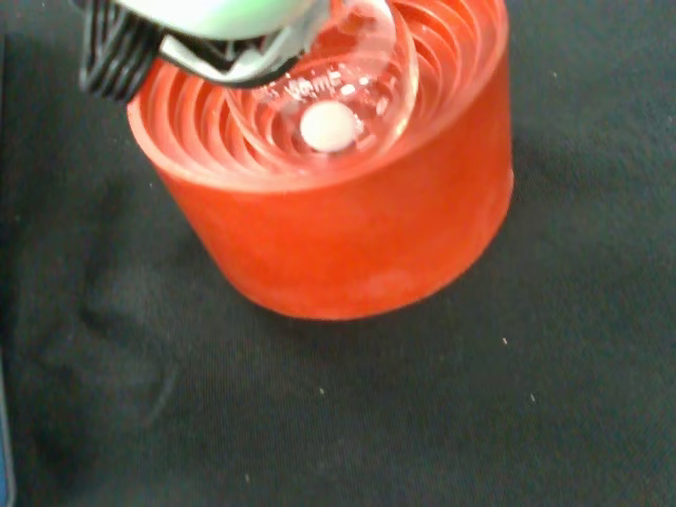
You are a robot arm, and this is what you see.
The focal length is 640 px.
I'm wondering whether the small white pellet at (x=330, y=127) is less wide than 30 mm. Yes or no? yes
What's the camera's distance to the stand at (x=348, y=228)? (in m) 0.141 m
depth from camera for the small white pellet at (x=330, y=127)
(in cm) 15.0 cm
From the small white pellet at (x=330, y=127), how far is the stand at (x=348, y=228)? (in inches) 1.0 in
